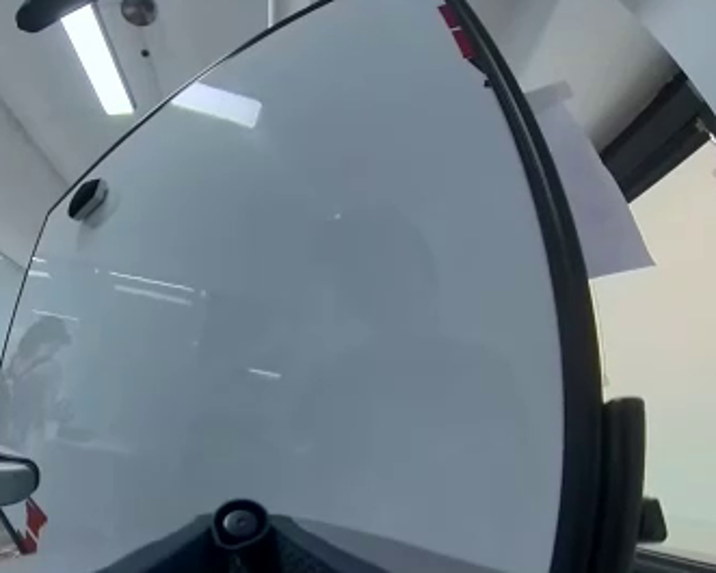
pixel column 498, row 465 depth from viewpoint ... 16.1cm
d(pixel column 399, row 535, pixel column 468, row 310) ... 13.6cm
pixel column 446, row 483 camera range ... 16.5cm
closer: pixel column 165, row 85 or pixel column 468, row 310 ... pixel column 468, row 310
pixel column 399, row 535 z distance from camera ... 15.8cm
